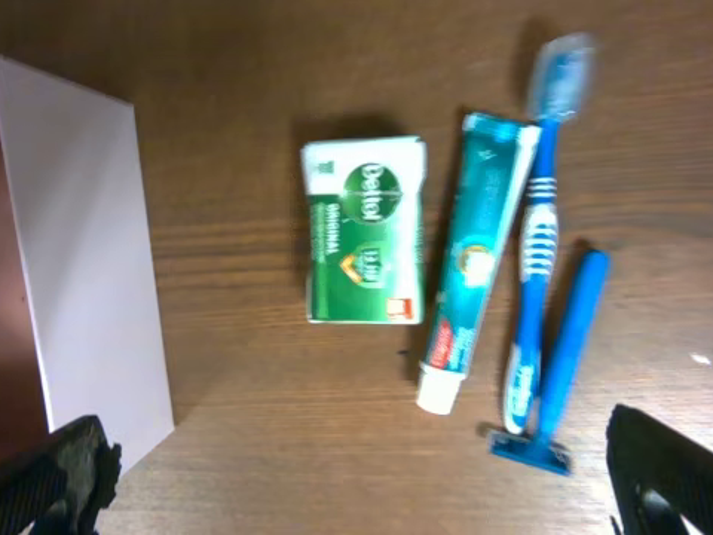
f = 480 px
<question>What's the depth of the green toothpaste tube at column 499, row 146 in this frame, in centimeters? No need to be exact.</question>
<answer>23</answer>
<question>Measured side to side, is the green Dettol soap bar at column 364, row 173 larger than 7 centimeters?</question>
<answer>nope</answer>
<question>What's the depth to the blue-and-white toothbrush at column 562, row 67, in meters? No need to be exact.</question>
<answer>0.21</answer>
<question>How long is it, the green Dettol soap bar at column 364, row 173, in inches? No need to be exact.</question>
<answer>3</answer>
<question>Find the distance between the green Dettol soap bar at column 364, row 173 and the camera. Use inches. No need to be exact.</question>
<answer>9</answer>
